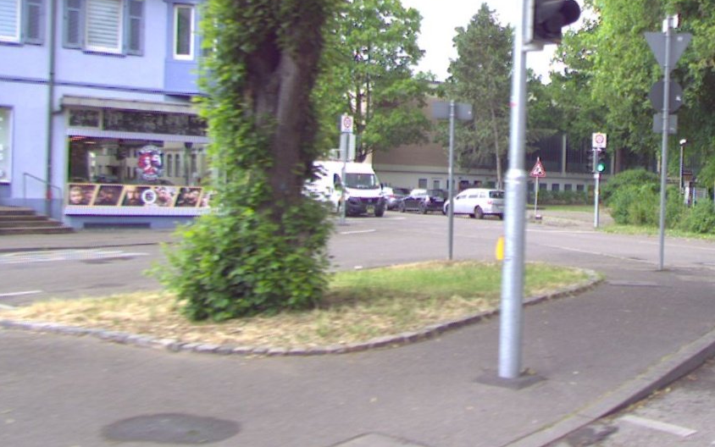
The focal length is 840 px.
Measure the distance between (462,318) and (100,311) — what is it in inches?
154

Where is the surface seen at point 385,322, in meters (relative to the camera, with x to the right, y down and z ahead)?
(0.28, 0.87, 7.77)

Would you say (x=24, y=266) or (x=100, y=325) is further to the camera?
(x=24, y=266)

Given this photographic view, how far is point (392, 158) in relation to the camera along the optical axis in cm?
7275

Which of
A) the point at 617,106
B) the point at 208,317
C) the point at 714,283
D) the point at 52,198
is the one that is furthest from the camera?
the point at 617,106

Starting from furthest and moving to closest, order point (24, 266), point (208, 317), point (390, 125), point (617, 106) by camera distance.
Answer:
1. point (390, 125)
2. point (617, 106)
3. point (24, 266)
4. point (208, 317)

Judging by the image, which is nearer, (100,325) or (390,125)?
(100,325)

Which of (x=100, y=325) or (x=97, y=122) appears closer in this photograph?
(x=100, y=325)

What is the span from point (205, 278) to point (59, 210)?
18145 mm

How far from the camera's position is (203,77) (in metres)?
8.84

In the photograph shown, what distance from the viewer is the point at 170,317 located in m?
8.64

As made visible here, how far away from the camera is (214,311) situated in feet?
27.6

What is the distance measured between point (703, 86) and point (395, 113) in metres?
32.3

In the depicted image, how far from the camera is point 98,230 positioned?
24.7 metres

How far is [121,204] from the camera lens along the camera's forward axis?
25733 millimetres

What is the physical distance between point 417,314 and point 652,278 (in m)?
5.11

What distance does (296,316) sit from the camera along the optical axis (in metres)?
8.30

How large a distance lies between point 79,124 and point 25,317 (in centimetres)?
1675

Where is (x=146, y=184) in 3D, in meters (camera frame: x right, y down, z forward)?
(-6.07, -1.12, 25.97)

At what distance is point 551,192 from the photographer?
67174mm

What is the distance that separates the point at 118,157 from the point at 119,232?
35.6 feet

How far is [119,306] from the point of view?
938cm

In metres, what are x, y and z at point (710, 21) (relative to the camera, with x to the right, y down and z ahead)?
(14.07, -7.79, 31.71)
